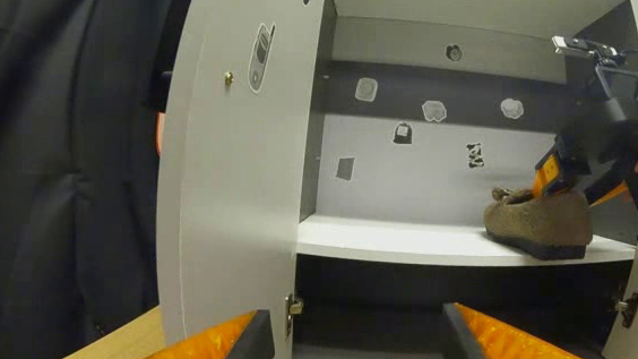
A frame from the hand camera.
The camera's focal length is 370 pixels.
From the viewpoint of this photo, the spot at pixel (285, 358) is 401 mm away.
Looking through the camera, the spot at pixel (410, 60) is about 687 mm away.
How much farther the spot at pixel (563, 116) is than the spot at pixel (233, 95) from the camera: 440 mm.
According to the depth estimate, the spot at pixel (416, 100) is 695 mm from the camera.
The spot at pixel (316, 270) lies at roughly 714 mm from the camera.
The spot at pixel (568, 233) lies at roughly 339 mm from the camera.
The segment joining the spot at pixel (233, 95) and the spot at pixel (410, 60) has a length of 578 mm.
